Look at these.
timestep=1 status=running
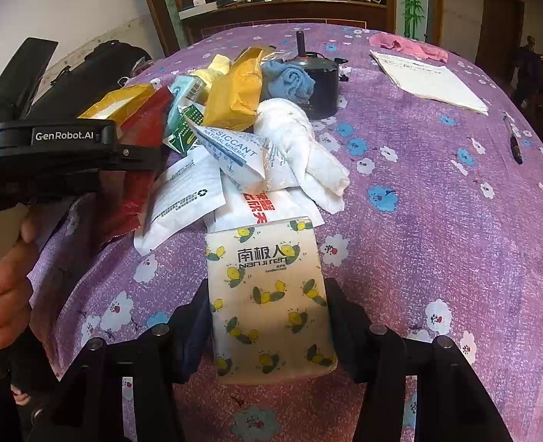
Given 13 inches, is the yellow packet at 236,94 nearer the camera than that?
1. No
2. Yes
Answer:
2.
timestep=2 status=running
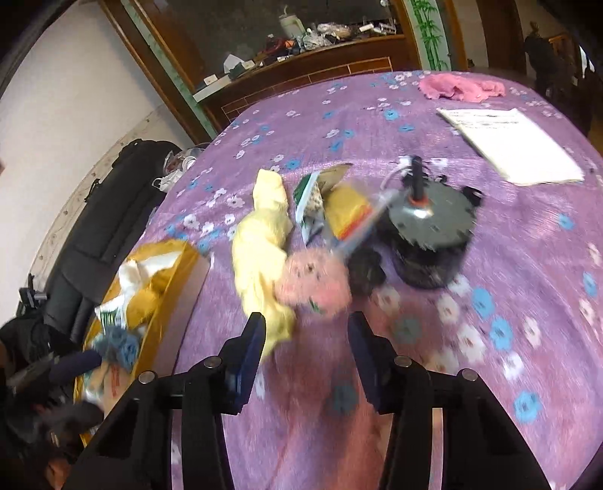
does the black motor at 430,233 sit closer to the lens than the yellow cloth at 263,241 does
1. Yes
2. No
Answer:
1.
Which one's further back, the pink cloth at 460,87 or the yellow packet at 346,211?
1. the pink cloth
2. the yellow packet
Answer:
1.
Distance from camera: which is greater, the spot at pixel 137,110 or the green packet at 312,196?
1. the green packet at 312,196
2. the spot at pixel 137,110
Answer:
2.
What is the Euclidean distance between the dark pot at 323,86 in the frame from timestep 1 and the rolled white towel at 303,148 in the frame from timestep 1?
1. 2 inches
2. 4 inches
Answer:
2.
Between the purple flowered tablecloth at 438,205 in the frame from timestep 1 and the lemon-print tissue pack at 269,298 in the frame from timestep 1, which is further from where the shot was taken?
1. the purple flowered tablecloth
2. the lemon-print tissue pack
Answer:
1.
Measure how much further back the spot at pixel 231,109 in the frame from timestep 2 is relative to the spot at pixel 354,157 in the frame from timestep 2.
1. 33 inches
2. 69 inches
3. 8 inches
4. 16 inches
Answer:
1.
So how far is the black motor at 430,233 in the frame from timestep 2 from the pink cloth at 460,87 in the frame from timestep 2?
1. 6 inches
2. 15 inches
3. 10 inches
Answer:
2.
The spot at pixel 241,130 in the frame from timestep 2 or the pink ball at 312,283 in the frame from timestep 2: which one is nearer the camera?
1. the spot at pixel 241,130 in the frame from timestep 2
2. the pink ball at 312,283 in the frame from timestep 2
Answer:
2.
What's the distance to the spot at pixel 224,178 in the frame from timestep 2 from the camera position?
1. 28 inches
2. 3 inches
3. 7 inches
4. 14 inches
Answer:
4.
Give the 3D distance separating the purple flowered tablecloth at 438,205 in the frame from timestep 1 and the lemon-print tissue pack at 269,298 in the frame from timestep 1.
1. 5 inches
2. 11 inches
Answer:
1.
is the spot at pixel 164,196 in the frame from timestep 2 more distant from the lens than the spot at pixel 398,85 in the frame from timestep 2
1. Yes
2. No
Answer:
1.
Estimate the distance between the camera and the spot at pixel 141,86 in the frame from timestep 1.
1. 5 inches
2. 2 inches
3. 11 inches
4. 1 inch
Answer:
3.
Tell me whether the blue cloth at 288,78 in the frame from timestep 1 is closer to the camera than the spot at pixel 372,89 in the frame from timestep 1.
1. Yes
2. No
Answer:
1.
